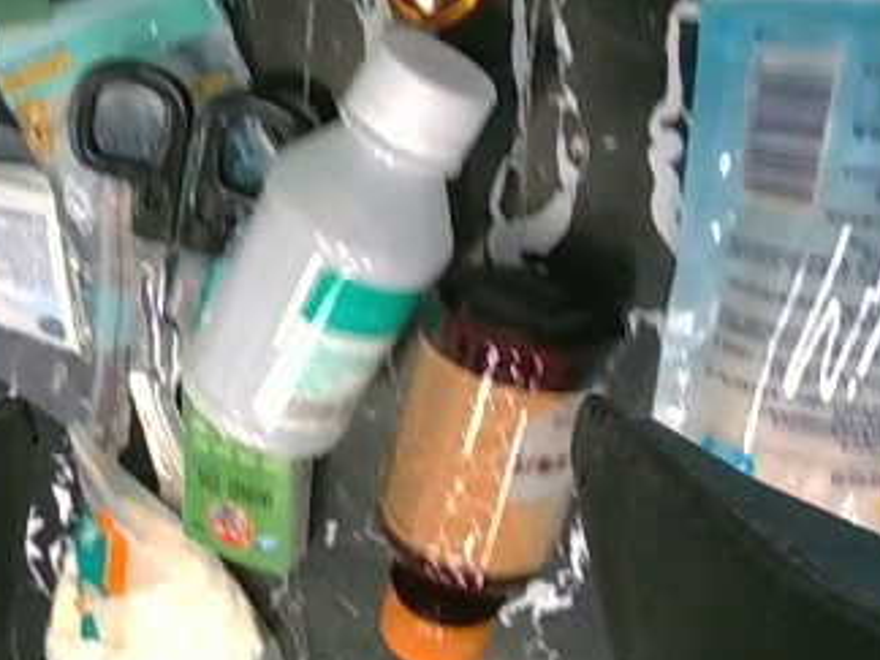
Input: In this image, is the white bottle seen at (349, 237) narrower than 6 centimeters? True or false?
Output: True.
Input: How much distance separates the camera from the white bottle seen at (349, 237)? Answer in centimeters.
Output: 22.8 centimeters.
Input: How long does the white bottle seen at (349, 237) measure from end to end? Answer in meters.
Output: 0.103 meters.
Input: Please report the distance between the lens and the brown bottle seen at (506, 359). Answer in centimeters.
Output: 22.0 centimeters.
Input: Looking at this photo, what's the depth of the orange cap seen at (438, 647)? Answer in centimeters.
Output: 26.3 centimeters.
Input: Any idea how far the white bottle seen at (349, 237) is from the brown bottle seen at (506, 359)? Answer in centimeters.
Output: 4.2 centimeters.
